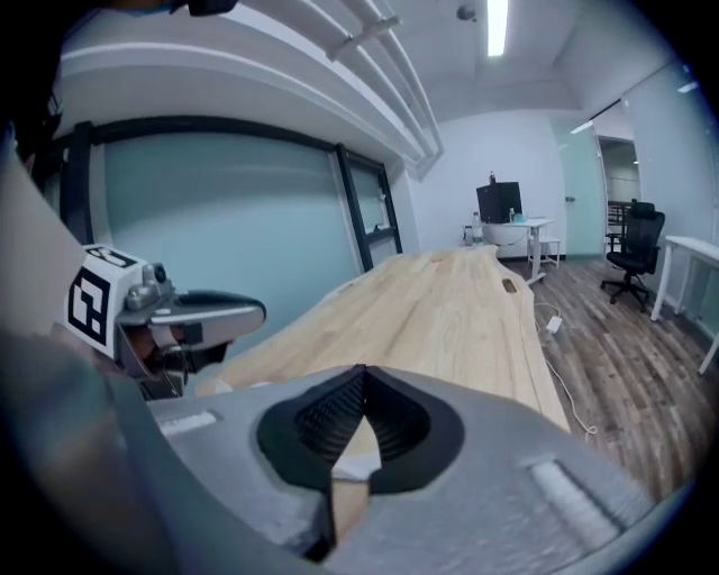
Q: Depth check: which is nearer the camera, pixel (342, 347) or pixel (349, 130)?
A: Pixel (342, 347).
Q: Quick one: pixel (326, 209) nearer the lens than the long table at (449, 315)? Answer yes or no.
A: No.
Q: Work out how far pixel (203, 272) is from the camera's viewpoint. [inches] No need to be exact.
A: 24 inches.
